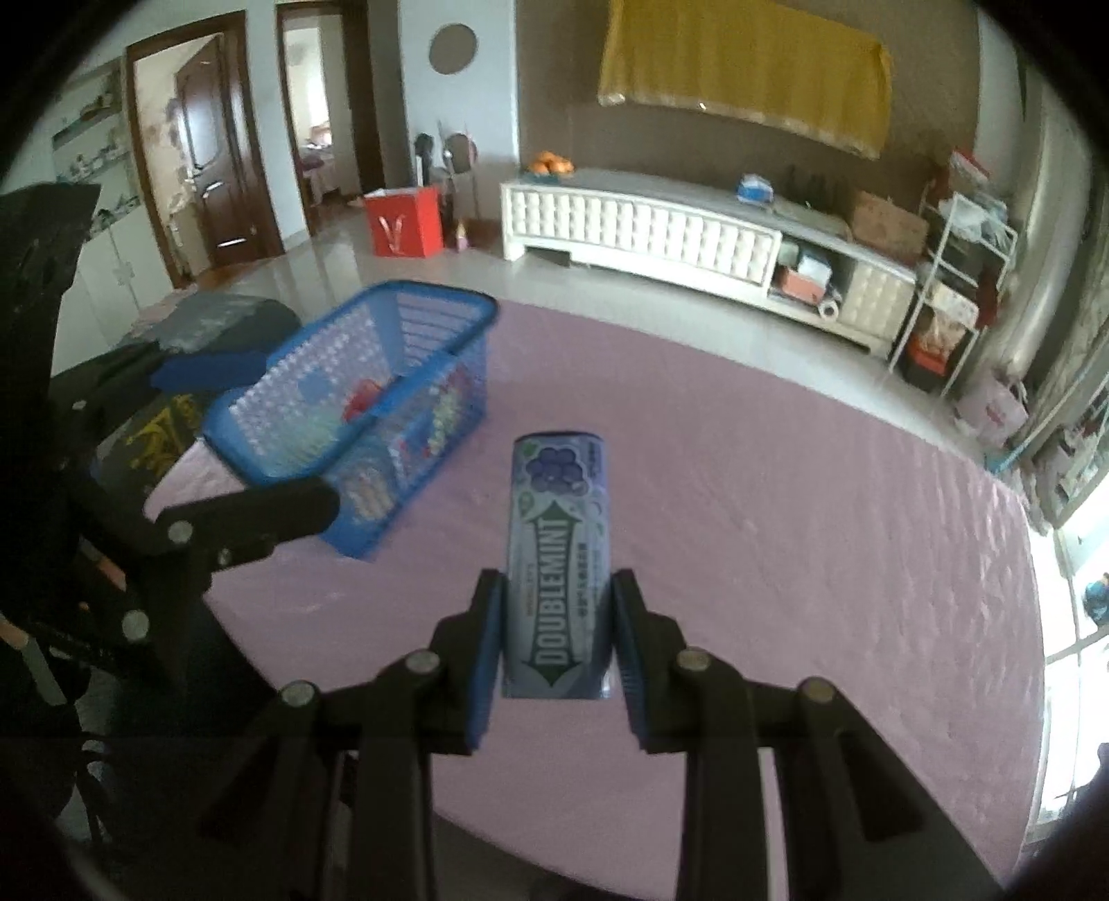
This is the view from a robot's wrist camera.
How wide does the purple gum pack measure?
(A) 1.6 centimeters (B) 0.4 centimeters (C) 2.9 centimeters (D) 0.8 centimeters
Answer:
(C)
Checking: how far is the red bag from my camera right now?
(A) 16.5 centimeters (B) 36.1 centimeters (C) 79.1 centimeters (D) 173.3 centimeters
Answer:
(D)
Tell me the distance from the camera to the purple gum pack.
(A) 5.5 centimeters (B) 2.6 centimeters (C) 11.5 centimeters (D) 1.2 centimeters
Answer:
(C)
Depth comparison between the blue basket and the pink tabletop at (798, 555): which is farther?
(A) the blue basket (B) the pink tabletop
Answer:
(A)
